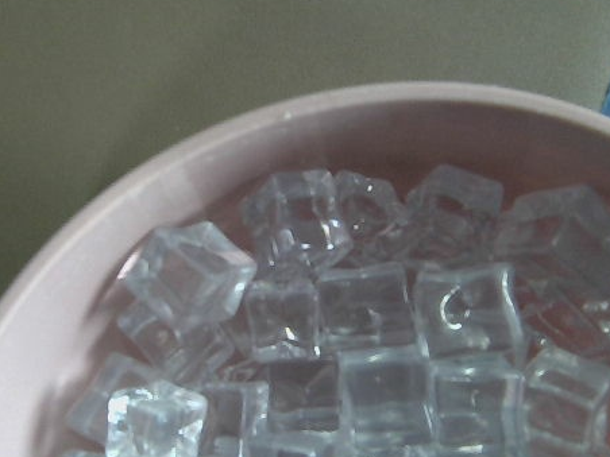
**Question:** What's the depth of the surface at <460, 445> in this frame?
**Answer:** I'd estimate 6.5in.

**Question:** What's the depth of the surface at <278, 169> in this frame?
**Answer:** I'd estimate 6.2in.

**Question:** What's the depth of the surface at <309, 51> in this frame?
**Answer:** I'd estimate 8.5in.

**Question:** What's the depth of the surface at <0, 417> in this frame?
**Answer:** I'd estimate 5.3in.

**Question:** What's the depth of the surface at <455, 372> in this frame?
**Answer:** I'd estimate 6.4in.

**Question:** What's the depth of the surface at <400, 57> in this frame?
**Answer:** I'd estimate 8.7in.

